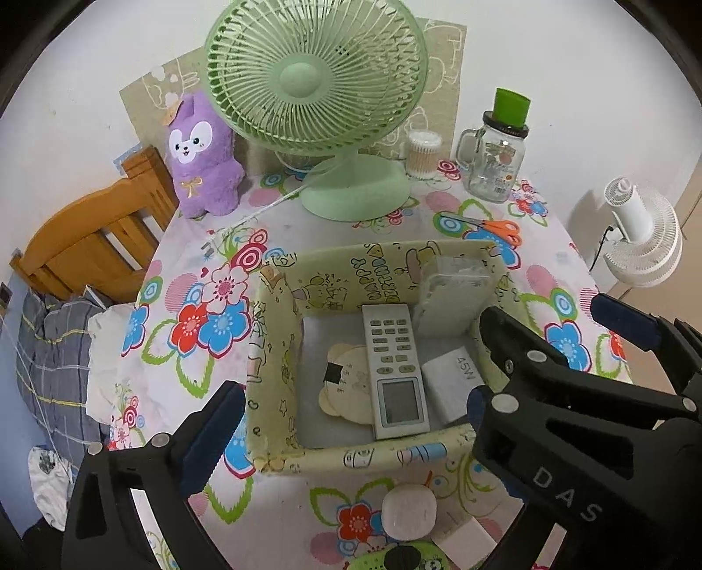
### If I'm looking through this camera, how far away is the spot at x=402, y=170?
roughly 422 millimeters

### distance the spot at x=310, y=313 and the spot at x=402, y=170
roughly 316 millimeters

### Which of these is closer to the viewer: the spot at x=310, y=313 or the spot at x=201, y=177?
the spot at x=310, y=313

